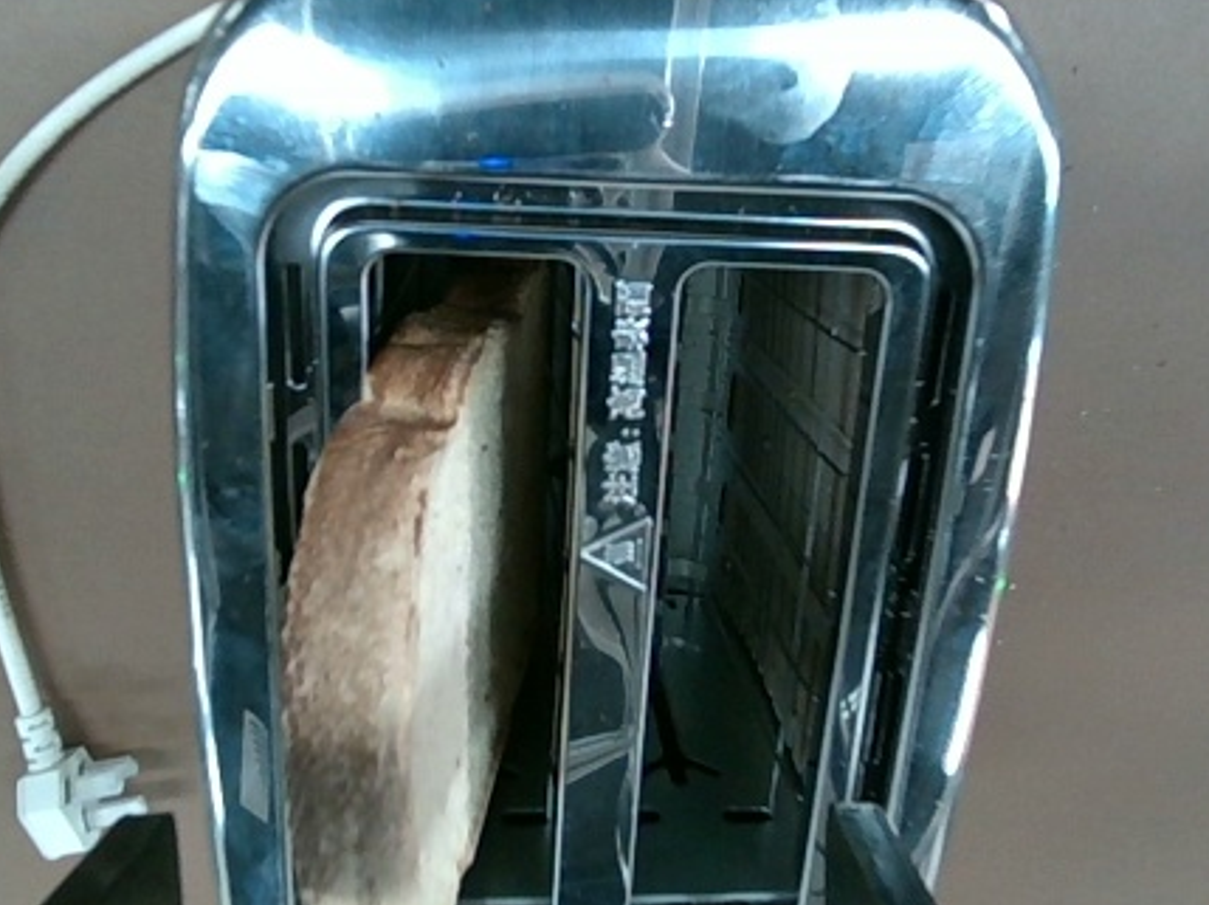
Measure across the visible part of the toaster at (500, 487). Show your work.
True size ≈ 14.9 cm
Endpoints: (181, 484), (1015, 494)
Size in the image = sqrt((1015 - 181)^2 + (494 - 484)^2) = 834 px
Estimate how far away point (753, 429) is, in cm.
28.0
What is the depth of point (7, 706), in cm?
40.0
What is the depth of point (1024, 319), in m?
0.19
